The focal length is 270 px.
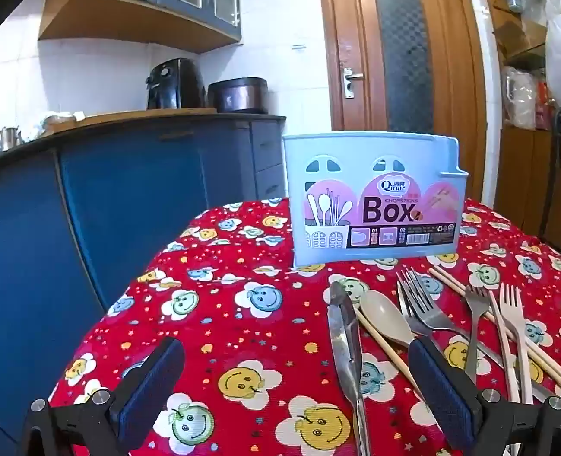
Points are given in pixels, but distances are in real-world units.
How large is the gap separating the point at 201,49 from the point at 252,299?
1712mm

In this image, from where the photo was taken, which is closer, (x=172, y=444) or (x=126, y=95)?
(x=172, y=444)

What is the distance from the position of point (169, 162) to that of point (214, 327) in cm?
60.0

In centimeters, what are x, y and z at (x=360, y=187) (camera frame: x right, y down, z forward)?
(7.2, -3.8, 23.5)

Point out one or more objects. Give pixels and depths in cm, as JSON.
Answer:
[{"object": "cream fork", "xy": [514, 324], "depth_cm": 13.4}, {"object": "steel knife", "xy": [347, 355], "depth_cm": 15.0}, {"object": "beige spoon", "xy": [384, 316], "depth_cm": 17.6}, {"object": "steel forks", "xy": [423, 307], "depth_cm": 18.4}, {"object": "bench", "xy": [235, 311], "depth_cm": 20.8}]

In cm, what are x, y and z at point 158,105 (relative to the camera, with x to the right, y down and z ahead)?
(-48.5, -49.9, 90.6)

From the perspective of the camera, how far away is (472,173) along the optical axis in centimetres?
117.4

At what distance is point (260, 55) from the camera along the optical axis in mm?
1338

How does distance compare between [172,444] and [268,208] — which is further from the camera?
[268,208]

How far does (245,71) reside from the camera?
4.591ft

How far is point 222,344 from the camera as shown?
176 millimetres

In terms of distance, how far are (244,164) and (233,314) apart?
0.952m

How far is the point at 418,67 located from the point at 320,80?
541 mm

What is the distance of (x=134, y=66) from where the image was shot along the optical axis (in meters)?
0.979

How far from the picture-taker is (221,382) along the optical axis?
5.59 inches

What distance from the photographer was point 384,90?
3.966 feet

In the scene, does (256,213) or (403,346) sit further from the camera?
(256,213)

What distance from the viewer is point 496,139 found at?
1.028 meters
